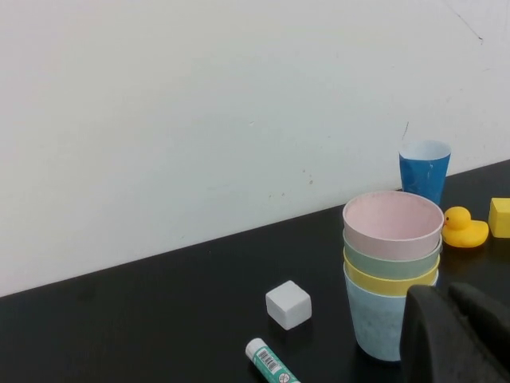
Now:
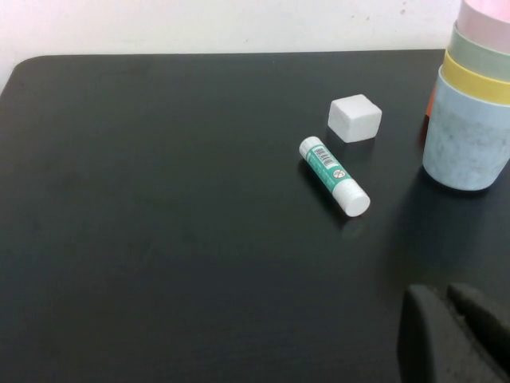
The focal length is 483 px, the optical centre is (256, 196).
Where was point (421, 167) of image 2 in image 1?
[356, 344]
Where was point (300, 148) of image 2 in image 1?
[246, 352]
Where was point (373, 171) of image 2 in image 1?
[315, 360]
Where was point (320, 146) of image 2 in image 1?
[263, 348]
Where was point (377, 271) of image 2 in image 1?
out of view
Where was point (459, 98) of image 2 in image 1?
[365, 294]
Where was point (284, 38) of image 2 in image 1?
[216, 227]
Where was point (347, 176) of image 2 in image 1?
[291, 379]
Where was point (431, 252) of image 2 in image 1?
out of view
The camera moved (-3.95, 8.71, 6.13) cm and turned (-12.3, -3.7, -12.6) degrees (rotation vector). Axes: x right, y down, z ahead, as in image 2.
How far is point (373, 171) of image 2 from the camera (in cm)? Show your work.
Match in image 1: (315, 360)
Lens distortion: small
Corrected for the turn = (315, 360) rotated by (12.3, 3.7, 12.6) degrees = (318, 264)
Shift in y = 264 - 171 = 93 px
Pixels from centre = 264 - 196 = 68 px
Depth = (focal length · move down - pixels from centre · move ahead) / shift = (483 · 8.71 - 68 · 6.13) / 93 = (4206.93 - 416.84) / 93 = 3790.09 / 93 = 40.8 cm
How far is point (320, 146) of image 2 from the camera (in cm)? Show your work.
Match in image 1: (263, 348)
Lens distortion: small
Corrected for the turn = (263, 348) rotated by (12.3, 3.7, 12.6) degrees = (272, 242)
Shift in y = 242 - 146 = 96 px
Pixels from centre = 242 - 196 = 46 px
Depth = (focal length · move down - pixels from centre · move ahead) / shift = (483 · 8.71 - 46 · 6.13) / 96 = (4206.93 - 281.98) / 96 = 3924.95 / 96 = 40.9 cm
